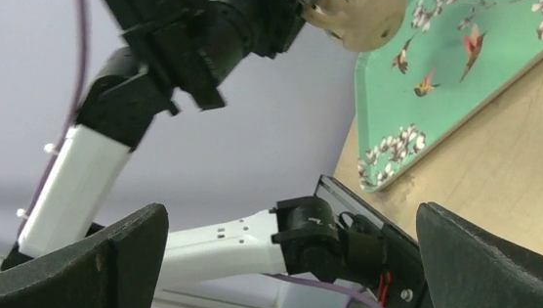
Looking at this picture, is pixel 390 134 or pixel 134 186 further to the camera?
pixel 134 186

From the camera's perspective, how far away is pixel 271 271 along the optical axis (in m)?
0.478

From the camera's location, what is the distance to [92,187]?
0.405 m

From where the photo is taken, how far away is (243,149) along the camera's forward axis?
2.520ft

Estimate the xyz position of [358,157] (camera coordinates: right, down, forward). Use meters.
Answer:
(0.136, 0.006, 0.653)

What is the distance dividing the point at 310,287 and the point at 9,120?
1.825 ft

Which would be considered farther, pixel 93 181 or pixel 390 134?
pixel 390 134

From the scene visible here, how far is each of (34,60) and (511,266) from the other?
2.431ft

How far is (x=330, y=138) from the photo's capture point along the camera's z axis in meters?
0.797

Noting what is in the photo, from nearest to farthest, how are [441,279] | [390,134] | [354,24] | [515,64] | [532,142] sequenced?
[441,279]
[532,142]
[515,64]
[354,24]
[390,134]

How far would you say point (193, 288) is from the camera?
2.662ft

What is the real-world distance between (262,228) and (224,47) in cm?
21.4

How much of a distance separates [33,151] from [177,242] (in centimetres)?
36.9

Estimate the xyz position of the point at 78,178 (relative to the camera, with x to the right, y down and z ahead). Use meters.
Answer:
(-0.177, 0.023, 0.398)

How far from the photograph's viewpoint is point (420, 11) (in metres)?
0.633

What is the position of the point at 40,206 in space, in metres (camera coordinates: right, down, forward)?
(-0.217, 0.050, 0.409)

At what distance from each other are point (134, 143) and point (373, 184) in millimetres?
355

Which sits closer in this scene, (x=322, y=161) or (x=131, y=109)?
(x=131, y=109)

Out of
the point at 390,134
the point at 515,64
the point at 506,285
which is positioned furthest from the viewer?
the point at 390,134

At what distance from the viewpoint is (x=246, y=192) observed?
2.583 ft

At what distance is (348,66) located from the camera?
77.2 cm

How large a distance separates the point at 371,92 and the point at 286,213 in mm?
313

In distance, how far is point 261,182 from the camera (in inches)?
31.07
